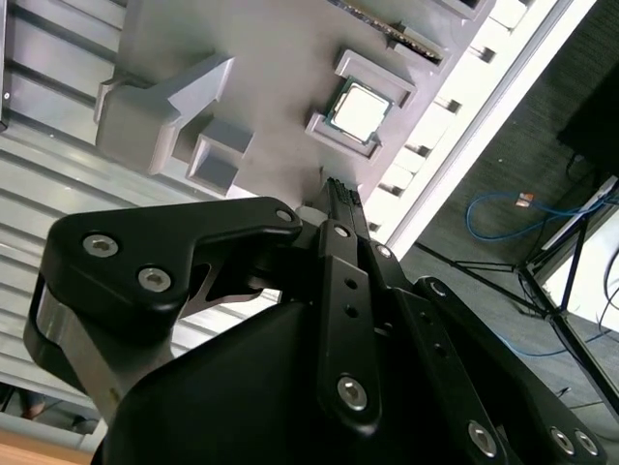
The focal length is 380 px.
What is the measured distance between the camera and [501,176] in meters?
1.234

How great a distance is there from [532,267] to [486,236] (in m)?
0.181

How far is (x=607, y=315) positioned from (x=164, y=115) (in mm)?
1667

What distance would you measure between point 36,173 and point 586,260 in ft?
4.732

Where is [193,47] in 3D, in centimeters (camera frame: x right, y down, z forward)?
(-8.1, -12.8, 26.8)

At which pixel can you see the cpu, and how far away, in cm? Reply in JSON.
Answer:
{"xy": [360, 108], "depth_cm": 27.2}

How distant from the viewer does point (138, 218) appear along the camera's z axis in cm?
8.7

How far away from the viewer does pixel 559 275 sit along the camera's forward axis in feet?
4.071

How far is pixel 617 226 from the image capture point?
1.146m

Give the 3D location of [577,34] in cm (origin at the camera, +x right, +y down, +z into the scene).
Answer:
(71.4, -51.6, 100.4)

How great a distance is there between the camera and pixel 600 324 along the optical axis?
1356mm

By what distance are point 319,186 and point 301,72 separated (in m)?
0.091

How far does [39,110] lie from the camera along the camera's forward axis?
303 millimetres

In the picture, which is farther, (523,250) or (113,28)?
(523,250)

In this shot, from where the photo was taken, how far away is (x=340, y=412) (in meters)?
0.062

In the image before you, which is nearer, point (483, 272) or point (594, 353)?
point (483, 272)

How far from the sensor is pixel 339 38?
0.857ft

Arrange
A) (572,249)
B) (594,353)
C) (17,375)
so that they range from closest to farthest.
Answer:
(17,375) → (572,249) → (594,353)

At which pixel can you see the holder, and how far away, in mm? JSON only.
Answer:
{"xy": [371, 73], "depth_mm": 263}
